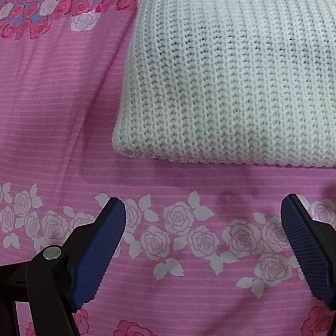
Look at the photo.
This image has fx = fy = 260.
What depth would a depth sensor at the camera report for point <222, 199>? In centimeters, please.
~17.5cm
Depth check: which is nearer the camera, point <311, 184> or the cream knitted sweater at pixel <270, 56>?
the cream knitted sweater at pixel <270, 56>
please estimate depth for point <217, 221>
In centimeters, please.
~17.2cm
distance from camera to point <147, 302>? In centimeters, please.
~16.9cm
